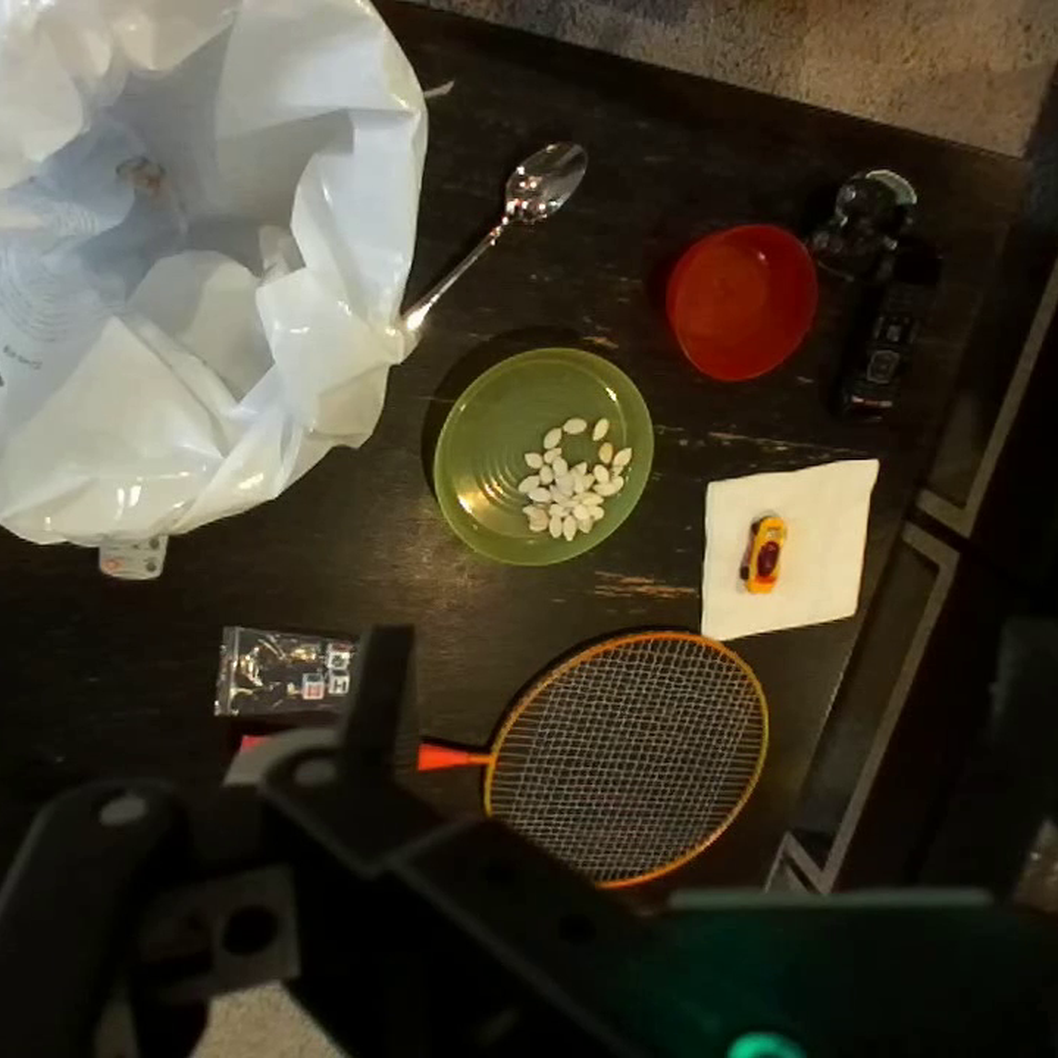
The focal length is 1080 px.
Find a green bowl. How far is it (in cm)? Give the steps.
Location: (487, 428)
Endpoints: (447, 527), (637, 388)
Size in pixels = √((637 − 447)² + (527 − 388)²) = 235 px
True size ≈ 19.1 cm
Depth = focal length × true size / size in pixels = 1080 × 19.1 / 235 = 87.8 cm
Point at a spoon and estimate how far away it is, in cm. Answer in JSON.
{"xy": [525, 206], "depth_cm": 79.1}
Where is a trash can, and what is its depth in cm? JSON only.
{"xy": [47, 456], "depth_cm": 47.4}
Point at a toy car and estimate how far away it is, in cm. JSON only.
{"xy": [763, 554], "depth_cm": 98.4}
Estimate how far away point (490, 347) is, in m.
0.837
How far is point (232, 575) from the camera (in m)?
0.850
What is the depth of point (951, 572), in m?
1.442
